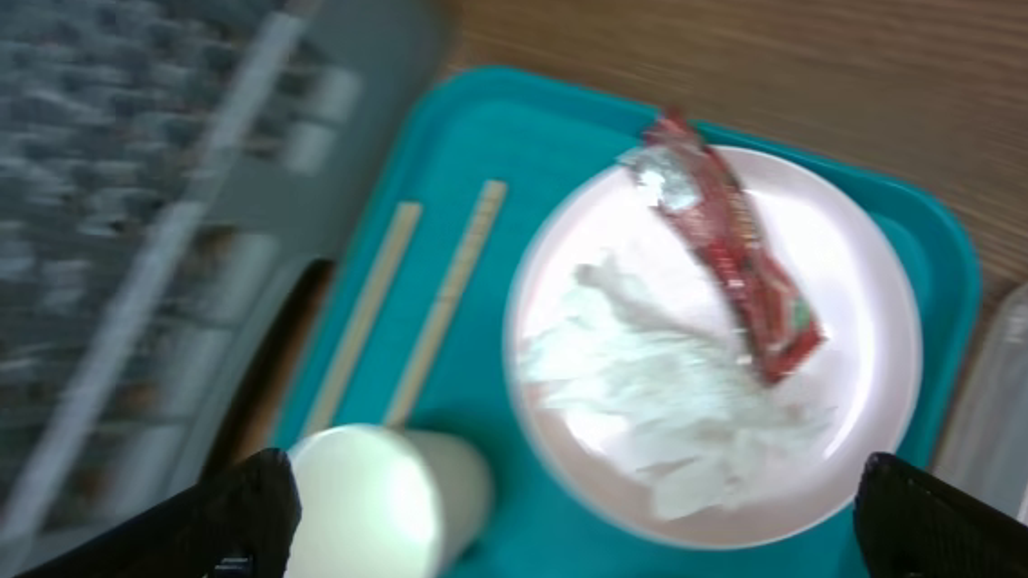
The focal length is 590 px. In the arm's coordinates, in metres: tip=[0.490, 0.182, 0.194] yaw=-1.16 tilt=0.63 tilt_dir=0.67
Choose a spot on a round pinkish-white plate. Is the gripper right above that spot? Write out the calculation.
Round pinkish-white plate: at (857, 380)
Where the gripper would land: (647, 410)
Error right in the image ≈ 0.095 m
Error up in the image ≈ 0.015 m
Image right, in the arm's axes = (cos(yaw), sin(yaw)) = (cos(-1.16), sin(-1.16)) = (0.399, -0.917)
Image up, in the arm's axes = (-sin(yaw), cos(yaw)) = (0.917, 0.399)
Move = error right × image right + error up × image up = 0.095 × (0.399, -0.917) + 0.015 × (0.917, 0.399) = (0.052, -0.081) m
Target = tip + move = (0.490, 0.182) + (0.052, -0.081) = (0.542, 0.101) m
Length of the move = √(0.052² + (-0.081)²) = 0.096 m
Lined up (within 0.02 m)? 0.096 ≥ 0.02, so no
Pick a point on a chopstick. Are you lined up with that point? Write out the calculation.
Chopstick: at (488, 206)
Where the gripper would land: (647, 410)
Error right in the image ≈ -0.086 m
Error up in the image ≈ 0.107 m
Image right, in the arm's axes = (cos(yaw), sin(yaw)) = (cos(-1.16), sin(-1.16)) = (0.399, -0.917)
Image up, in the arm's axes = (-sin(yaw), cos(yaw)) = (0.917, 0.399)
Move = error right × image right + error up × image up = -0.086 × (0.399, -0.917) + 0.107 × (0.917, 0.399) = (0.064, 0.122) m
Target = tip + move = (0.490, 0.182) + (0.064, 0.122) = (0.554, 0.304) m
Length of the move = √(0.064² + 0.122²) = 0.138 m
Lined up (within 0.02 m)? 0.138 ≥ 0.02, so no
